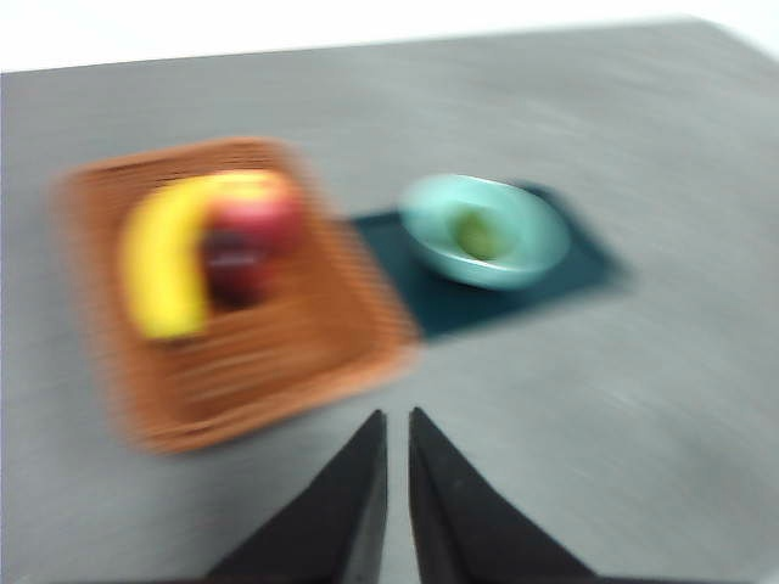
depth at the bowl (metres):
0.526
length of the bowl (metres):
0.178
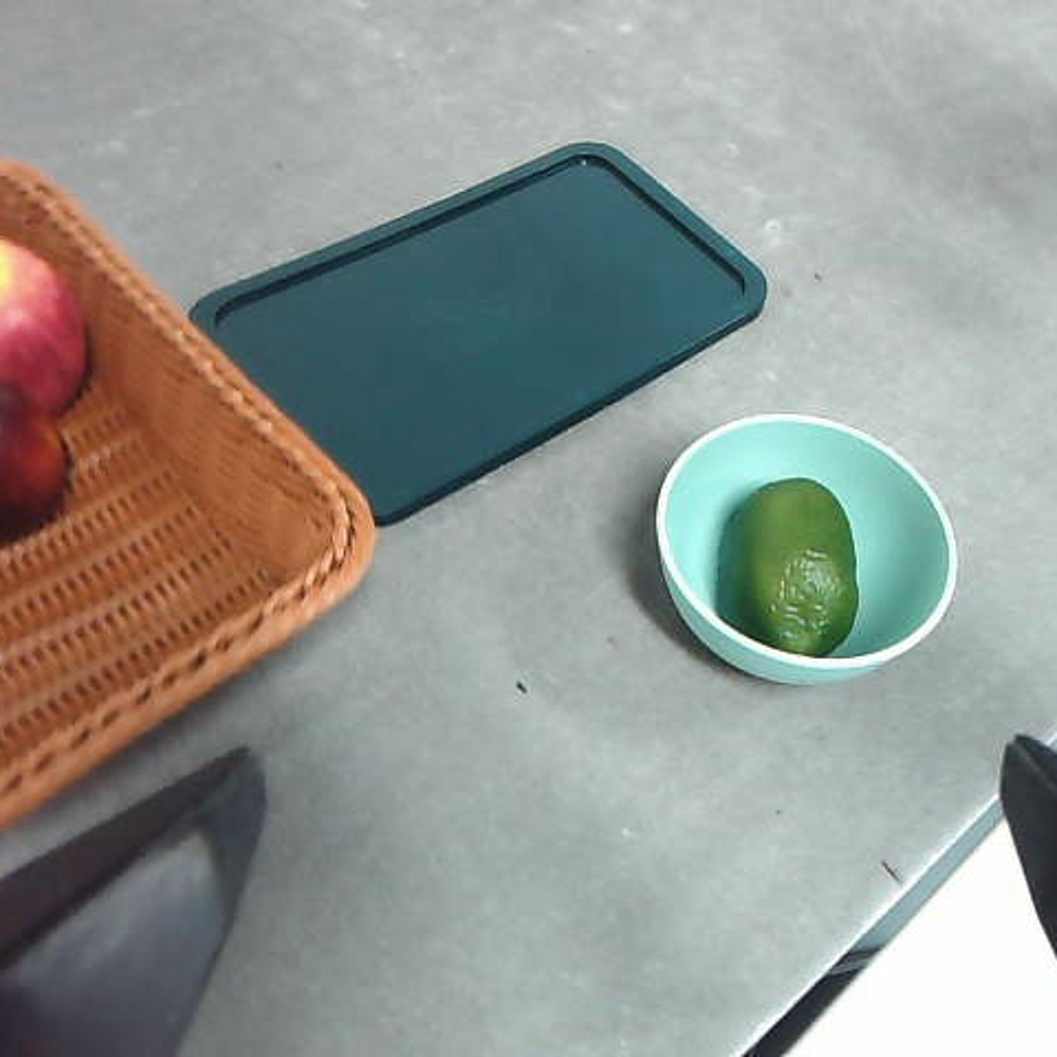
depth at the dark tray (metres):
0.507
